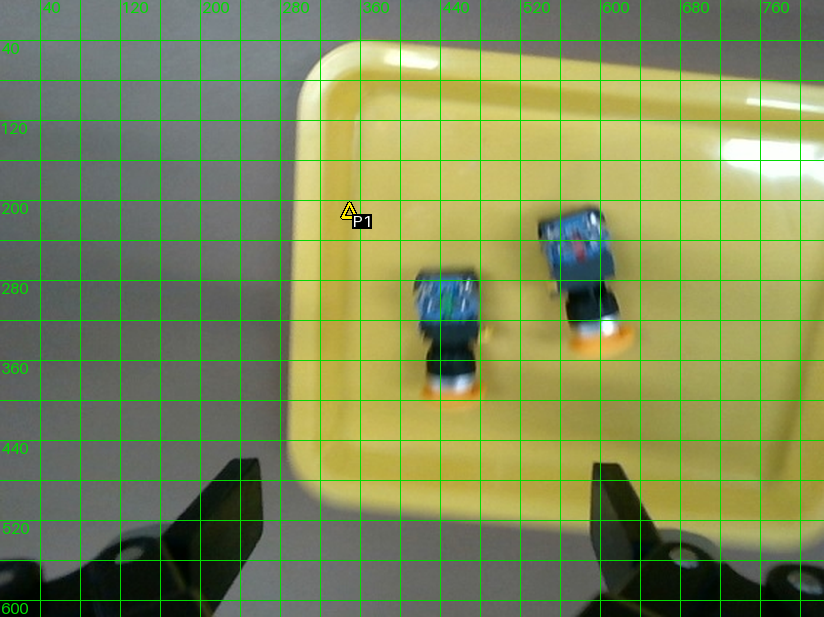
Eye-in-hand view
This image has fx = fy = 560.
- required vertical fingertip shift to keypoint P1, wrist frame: 7 cm up
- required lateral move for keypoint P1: Left
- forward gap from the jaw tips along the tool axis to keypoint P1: 17 cm
